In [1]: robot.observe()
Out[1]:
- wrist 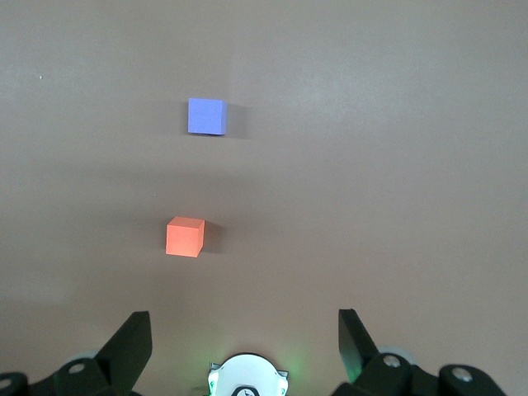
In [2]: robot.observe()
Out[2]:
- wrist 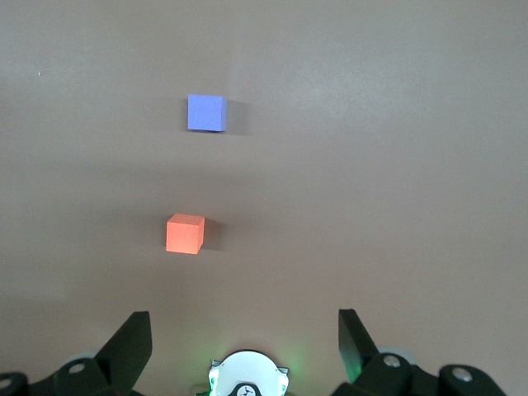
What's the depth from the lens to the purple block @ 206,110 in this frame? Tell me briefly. The purple block @ 206,110 sits about 56.6cm away.
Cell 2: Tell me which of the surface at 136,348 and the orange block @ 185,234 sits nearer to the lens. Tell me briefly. The closer one is the surface at 136,348.
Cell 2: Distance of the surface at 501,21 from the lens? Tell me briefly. Close to 56.5cm.
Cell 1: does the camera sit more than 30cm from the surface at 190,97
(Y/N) Y
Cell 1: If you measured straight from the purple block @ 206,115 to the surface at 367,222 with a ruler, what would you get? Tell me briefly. Looks like 38.8cm.
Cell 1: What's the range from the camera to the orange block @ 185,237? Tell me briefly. 62.5cm from the camera.
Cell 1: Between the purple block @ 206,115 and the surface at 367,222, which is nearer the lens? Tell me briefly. The purple block @ 206,115 is closer.
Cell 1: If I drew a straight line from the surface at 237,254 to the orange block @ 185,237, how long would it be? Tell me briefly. It comes to 12.7cm.
